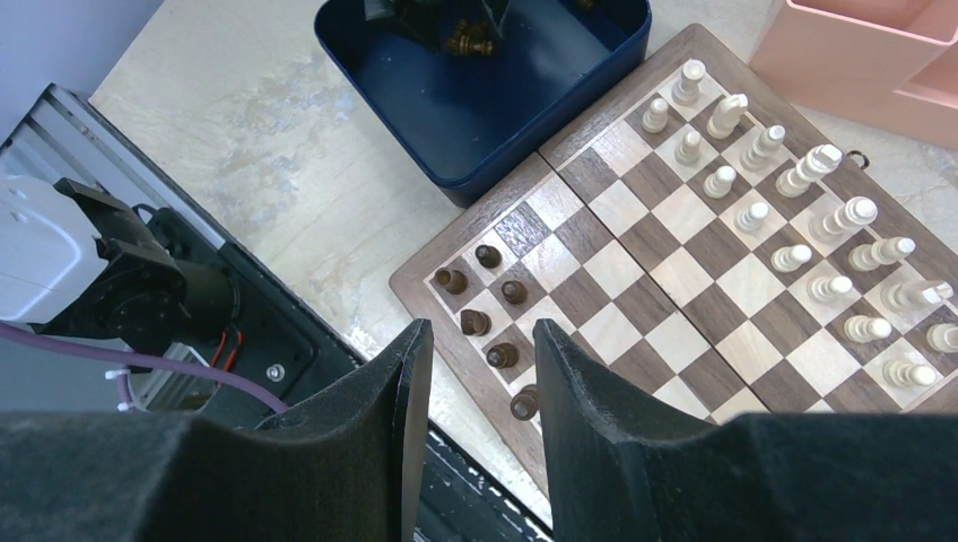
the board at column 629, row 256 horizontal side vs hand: right
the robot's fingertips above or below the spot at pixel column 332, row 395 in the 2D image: above
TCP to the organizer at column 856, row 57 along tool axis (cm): 19.3
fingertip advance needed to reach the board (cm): 13.3
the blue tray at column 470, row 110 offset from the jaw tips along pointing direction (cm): 26.5
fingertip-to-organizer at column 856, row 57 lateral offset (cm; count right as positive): +21.4
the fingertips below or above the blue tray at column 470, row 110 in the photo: below
